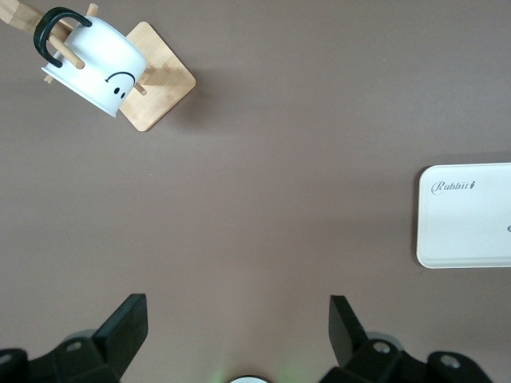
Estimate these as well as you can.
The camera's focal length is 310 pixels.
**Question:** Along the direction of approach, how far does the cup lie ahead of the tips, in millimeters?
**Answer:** Roughly 214 mm

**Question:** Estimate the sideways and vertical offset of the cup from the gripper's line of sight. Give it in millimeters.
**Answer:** 183 mm left; 190 mm up

